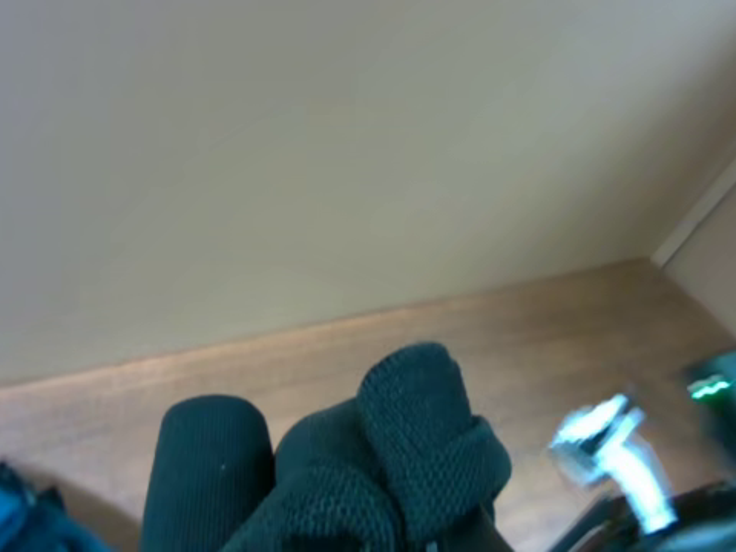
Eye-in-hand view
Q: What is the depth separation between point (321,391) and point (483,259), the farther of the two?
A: about 10.6cm
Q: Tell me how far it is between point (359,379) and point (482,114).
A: about 37.8cm
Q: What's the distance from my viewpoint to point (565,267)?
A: about 88.3cm
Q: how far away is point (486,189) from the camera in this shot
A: about 64.8cm
